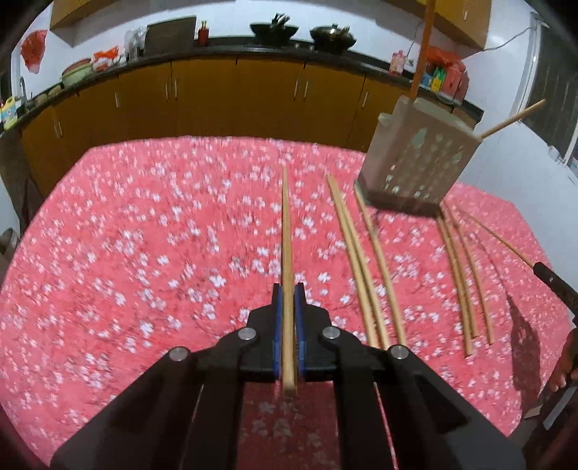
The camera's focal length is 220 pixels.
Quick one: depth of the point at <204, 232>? 20.7 cm
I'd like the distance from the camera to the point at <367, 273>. 19.7 cm
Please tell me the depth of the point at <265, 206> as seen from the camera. 24.3 cm
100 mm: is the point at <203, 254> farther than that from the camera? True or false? True
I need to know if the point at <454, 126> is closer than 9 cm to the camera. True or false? False
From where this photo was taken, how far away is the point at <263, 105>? 114.0 cm
